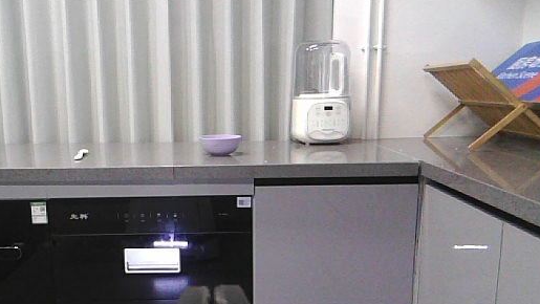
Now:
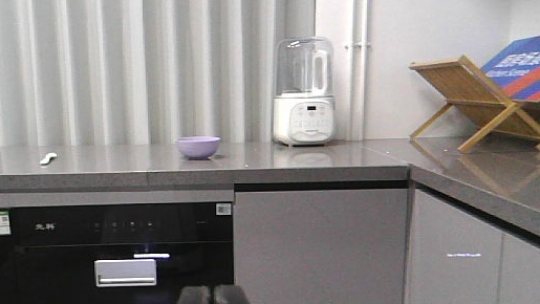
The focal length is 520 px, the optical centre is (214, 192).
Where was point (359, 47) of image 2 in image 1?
[375, 50]
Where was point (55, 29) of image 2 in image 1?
[86, 34]
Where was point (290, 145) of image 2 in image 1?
[308, 143]
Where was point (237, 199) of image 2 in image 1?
[256, 193]
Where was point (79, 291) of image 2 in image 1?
[109, 277]
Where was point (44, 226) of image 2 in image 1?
[78, 216]
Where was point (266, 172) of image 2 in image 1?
[284, 167]
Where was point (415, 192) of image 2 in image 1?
[425, 187]
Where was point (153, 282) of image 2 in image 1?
[177, 269]
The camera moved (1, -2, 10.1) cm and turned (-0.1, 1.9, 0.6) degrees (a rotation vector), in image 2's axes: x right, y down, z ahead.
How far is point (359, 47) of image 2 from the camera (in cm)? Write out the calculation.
Same point in image 1: (375, 50)
Lens distortion: small
Without the rotation = (375, 50) rotated by (0.1, -1.9, -0.6) degrees = (355, 49)
Disparity in x = 355 − 359 = -4 px, too small to triangulate
Depth by eye ≈ 178.4 cm
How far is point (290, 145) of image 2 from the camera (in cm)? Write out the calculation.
Same point in image 1: (308, 143)
Lens distortion: small
Without the rotation = (308, 143) rotated by (0.1, -1.9, -0.6) degrees = (290, 141)
Disparity in y = 141 − 145 = -4 px, too small to triangulate
Depth by eye ≈ 180.1 cm
